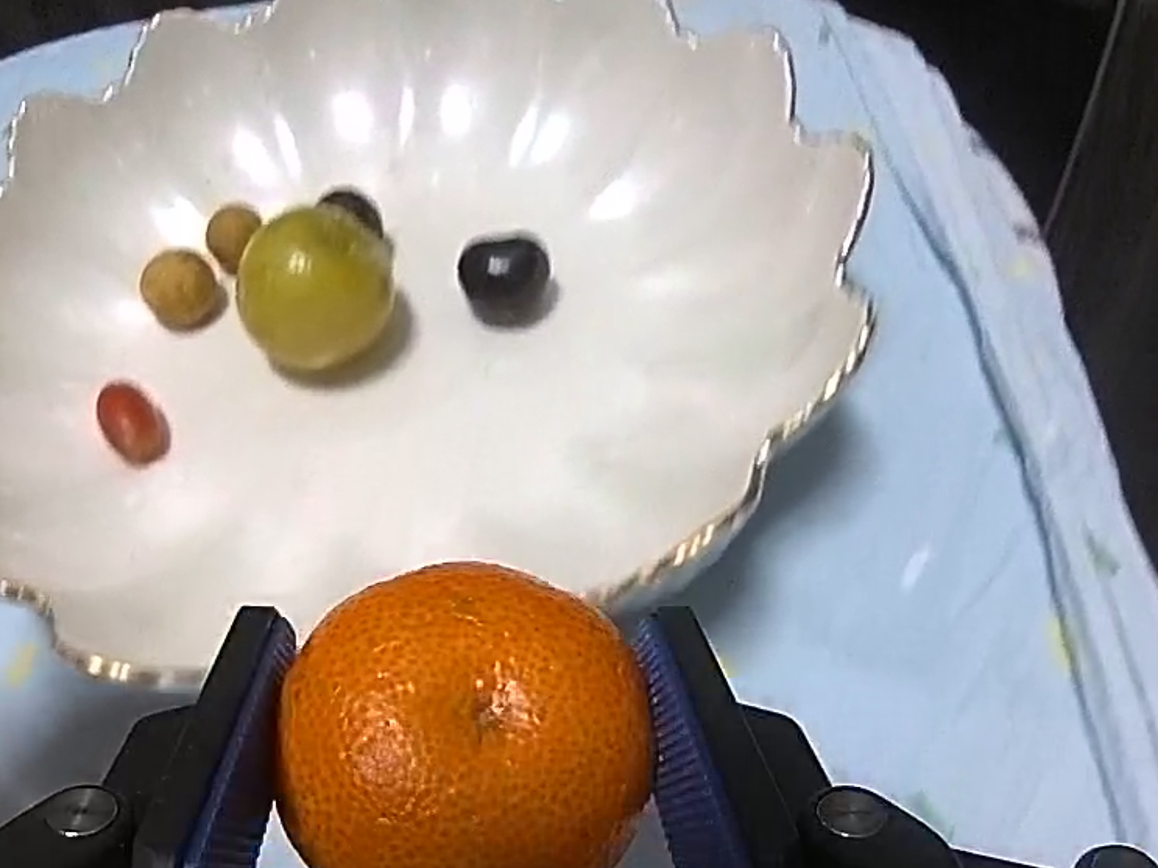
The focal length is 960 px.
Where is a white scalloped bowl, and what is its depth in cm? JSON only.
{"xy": [591, 448], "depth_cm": 26.6}
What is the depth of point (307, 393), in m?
0.29
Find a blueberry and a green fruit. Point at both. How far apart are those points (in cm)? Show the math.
Blueberry: pixel (505, 278), depth: about 28.8 cm
Green fruit: pixel (314, 285), depth: about 27.0 cm
Gap across the image: about 5.5 cm
Depth gap = 28.8 - 27.0 = 1.8 cm
Distance = sqrt(gap across the image^2 + depth gap^2) = sqrt(5.5^2 + 1.8^2) = 5.8 cm
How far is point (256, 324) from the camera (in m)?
0.28
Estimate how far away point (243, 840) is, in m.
0.09
